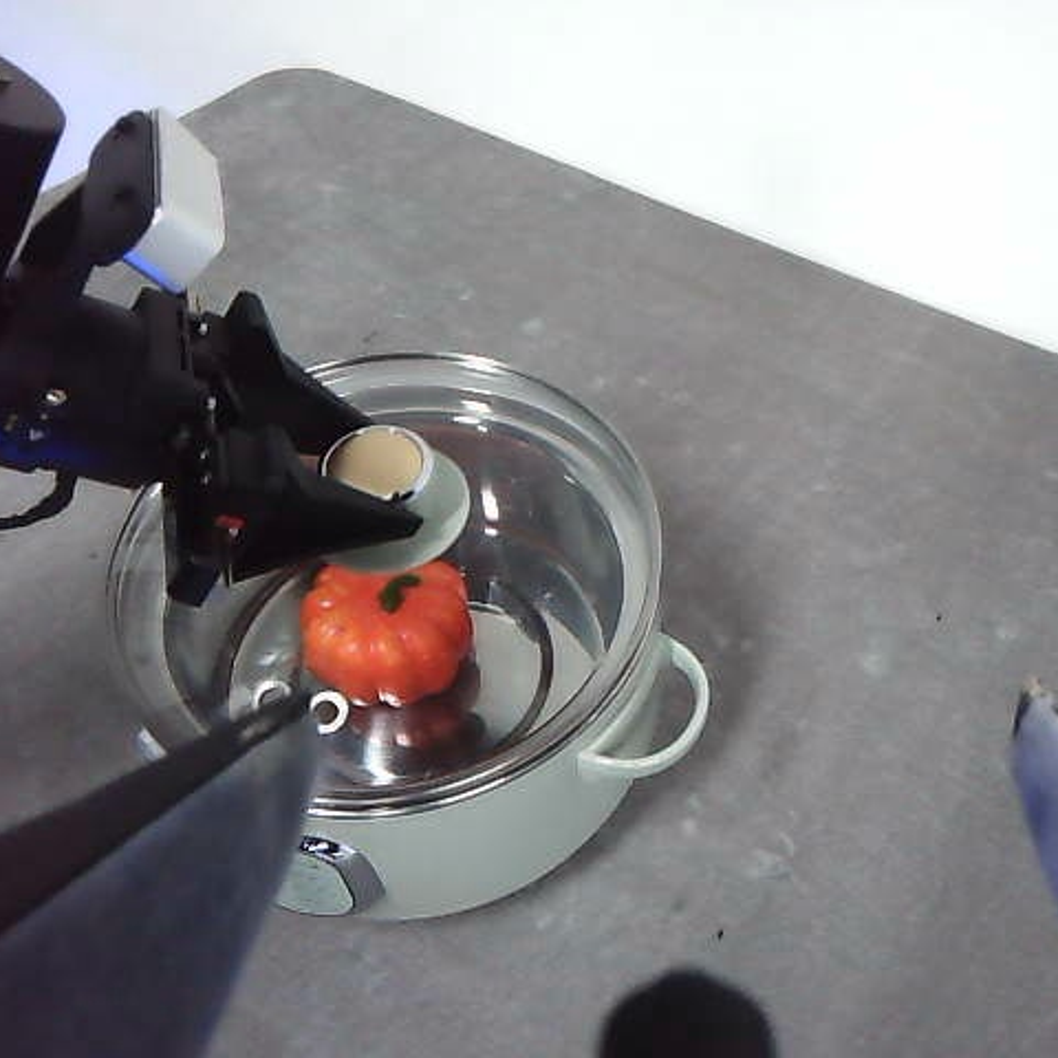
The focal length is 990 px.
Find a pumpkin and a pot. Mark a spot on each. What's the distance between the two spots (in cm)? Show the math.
Pumpkin: pixel (384, 638), depth ≈ 46.1 cm
Pot: pixel (419, 827), depth ≈ 39.0 cm
Offset in the image plane ≈ 7.5 cm
Depth offset = 46.1 − 39.0 = 7.1 cm
Total distance = √(offset in the image plane² + depth offset²) = √(7.5² + 7.1²) = 10.3 cm
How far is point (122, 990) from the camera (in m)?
0.088
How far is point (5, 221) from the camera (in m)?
0.286
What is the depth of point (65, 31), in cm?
106.3
